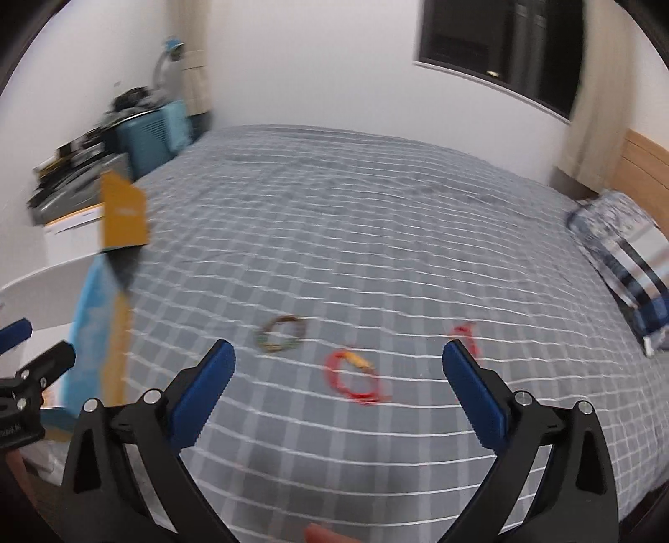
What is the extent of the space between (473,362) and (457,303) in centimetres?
34.2

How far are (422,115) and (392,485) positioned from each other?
1.16m

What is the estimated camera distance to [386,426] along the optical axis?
0.808 ft

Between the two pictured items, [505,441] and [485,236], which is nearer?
[505,441]

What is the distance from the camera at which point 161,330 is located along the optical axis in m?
0.30

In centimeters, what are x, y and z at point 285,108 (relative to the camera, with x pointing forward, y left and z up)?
(96.6, 24.9, 73.0)

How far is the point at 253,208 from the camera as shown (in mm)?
589

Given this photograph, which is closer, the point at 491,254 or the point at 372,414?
the point at 372,414

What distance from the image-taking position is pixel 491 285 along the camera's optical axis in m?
0.46

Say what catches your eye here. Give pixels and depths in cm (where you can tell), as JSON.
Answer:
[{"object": "patterned pillow", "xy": [627, 250]}, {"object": "bed", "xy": [376, 229], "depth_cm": 56.6}, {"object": "wooden headboard", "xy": [644, 167]}]

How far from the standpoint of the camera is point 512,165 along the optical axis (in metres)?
0.93

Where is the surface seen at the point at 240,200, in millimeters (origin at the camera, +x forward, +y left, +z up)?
(618, 264, 188)

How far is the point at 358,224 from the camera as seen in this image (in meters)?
0.58

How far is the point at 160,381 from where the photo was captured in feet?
0.79

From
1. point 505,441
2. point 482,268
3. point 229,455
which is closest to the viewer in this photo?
point 505,441

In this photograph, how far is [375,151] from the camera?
2.913 ft

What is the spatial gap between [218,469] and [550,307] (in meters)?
0.62

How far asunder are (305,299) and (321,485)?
0.26 m
